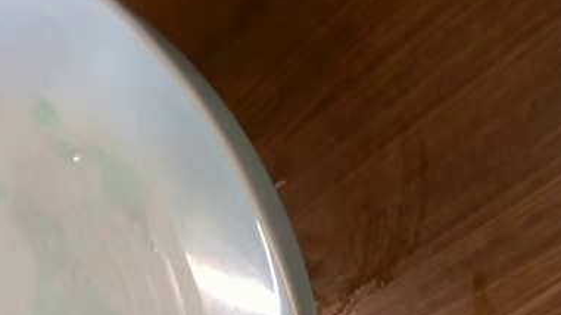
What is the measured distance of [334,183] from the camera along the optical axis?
0.648 feet

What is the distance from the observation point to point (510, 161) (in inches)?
6.89

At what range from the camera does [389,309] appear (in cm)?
20.1

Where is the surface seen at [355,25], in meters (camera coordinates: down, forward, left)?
(-0.050, 0.182, -0.029)

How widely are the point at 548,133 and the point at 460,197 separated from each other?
4.0 cm

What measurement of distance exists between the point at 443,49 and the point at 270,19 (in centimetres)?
6.8

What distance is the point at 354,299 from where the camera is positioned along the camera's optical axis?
0.670 ft

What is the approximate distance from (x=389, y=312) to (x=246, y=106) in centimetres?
10.7

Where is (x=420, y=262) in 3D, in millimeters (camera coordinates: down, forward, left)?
(44, 193, -58)

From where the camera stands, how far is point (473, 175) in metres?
0.180

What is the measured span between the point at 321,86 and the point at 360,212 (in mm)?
54

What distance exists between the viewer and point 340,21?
18.3cm

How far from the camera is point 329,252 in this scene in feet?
0.669

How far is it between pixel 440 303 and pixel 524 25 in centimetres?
11.4

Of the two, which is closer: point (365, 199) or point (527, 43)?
point (527, 43)

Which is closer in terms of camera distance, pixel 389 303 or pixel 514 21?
pixel 514 21

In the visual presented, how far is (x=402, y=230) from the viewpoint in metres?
0.193

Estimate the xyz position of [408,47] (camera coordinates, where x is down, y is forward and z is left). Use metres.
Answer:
(-0.041, 0.179, -0.048)

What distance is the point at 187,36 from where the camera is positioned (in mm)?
201
